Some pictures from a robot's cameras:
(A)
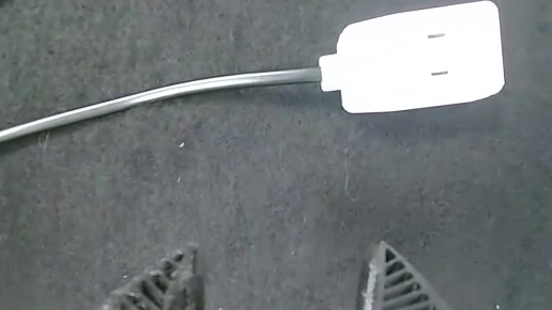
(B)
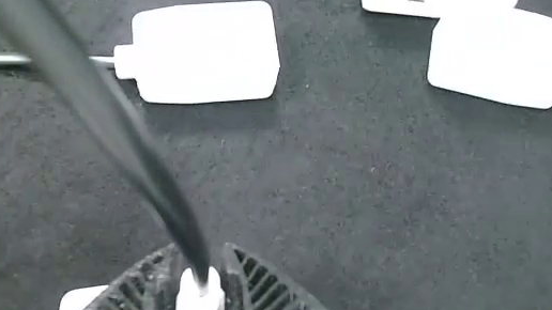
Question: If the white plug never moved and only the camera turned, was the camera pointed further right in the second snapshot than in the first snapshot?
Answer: yes

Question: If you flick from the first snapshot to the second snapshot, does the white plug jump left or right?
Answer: left

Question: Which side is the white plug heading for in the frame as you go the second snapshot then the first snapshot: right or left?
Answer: right

